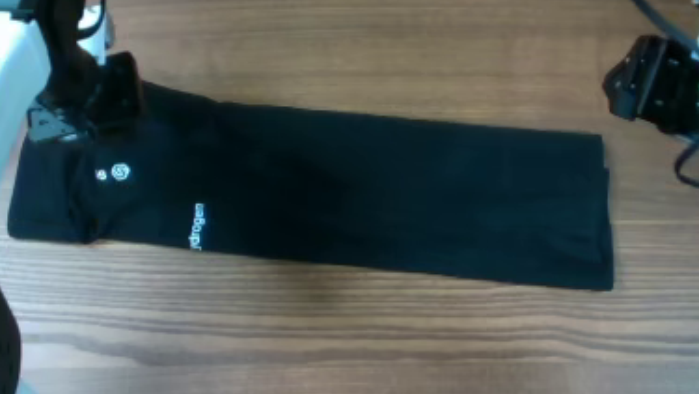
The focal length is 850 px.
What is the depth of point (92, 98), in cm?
71.4
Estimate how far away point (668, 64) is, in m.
0.654
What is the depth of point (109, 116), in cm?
73.9
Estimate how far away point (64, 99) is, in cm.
69.9
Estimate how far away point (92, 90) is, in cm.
70.9
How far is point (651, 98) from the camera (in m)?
0.655
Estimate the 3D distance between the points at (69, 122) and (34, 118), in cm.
3.8
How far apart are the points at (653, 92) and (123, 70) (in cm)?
44.0
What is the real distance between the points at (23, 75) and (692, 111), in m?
0.482
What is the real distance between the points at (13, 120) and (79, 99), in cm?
15.6
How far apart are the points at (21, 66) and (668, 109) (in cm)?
47.7
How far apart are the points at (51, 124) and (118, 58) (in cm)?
8.2
